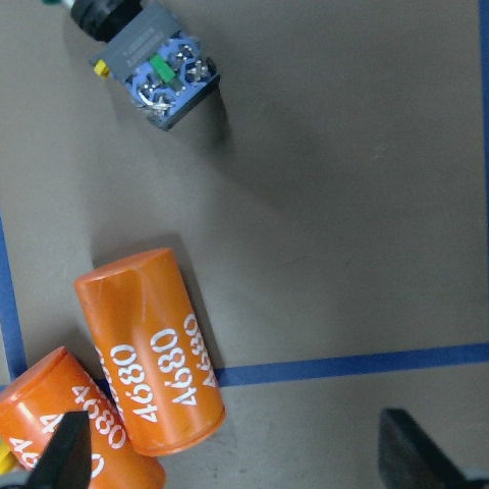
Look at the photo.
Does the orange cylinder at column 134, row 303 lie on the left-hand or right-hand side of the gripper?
left
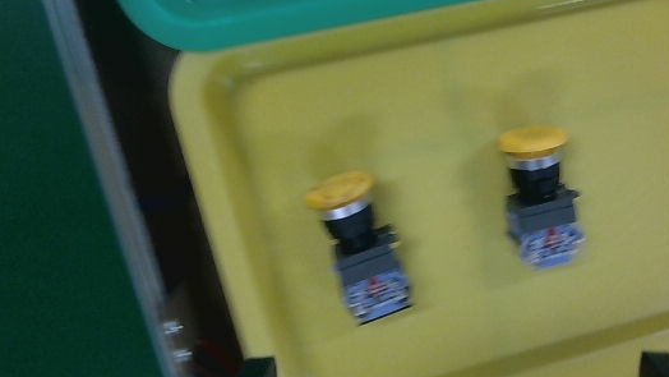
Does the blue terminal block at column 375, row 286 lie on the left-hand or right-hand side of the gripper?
left
